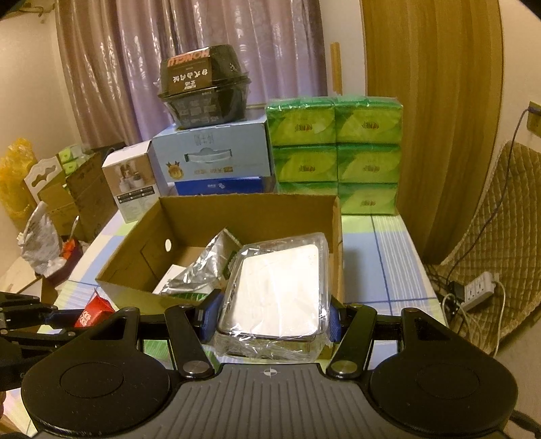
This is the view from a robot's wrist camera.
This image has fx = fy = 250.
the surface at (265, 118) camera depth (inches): 19
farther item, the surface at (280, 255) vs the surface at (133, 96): surface at (133, 96)
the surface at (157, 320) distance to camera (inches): 3
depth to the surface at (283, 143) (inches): 19
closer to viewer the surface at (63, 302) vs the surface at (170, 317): surface at (170, 317)
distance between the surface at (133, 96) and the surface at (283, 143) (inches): 56
